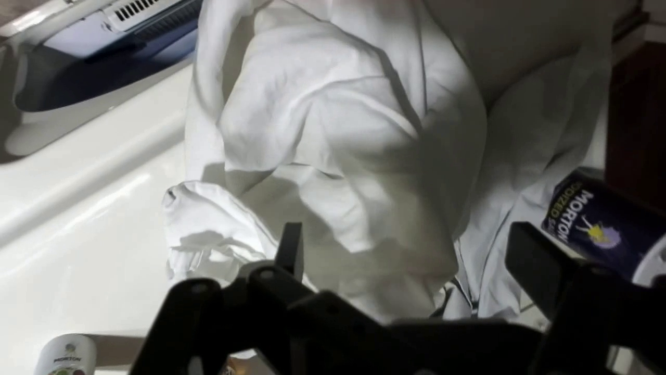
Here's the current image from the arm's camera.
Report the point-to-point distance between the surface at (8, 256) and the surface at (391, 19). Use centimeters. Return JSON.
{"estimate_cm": 33.1}
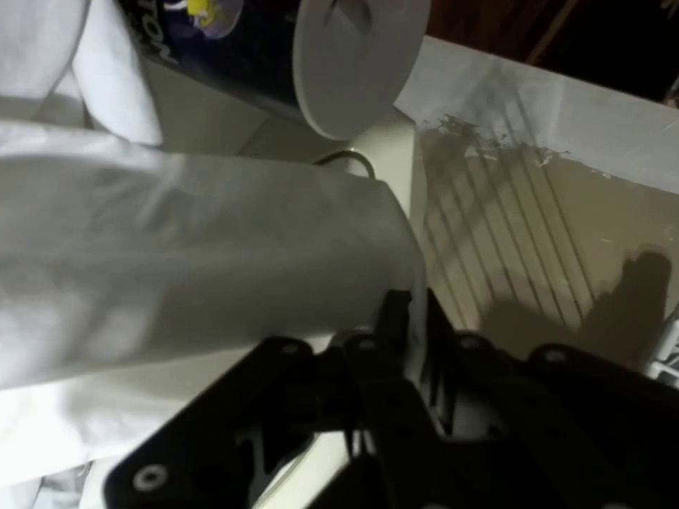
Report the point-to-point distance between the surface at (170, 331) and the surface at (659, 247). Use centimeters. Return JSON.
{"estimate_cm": 60.2}
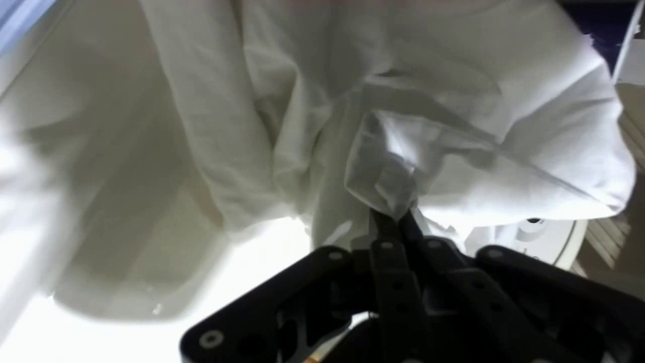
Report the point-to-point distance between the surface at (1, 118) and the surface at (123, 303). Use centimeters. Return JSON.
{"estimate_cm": 9.5}
